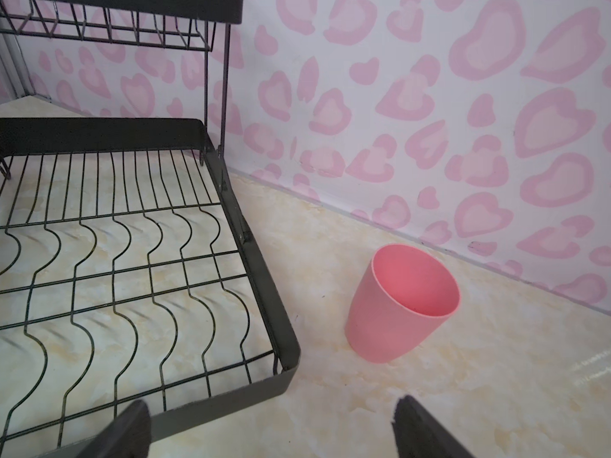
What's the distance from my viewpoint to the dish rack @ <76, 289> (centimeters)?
Around 28.2 cm.
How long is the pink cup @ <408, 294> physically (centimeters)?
around 11.6 cm
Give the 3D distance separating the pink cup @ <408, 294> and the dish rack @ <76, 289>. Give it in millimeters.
The distance is about 337 mm.
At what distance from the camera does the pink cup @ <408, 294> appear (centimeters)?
It's 30.4 cm away.
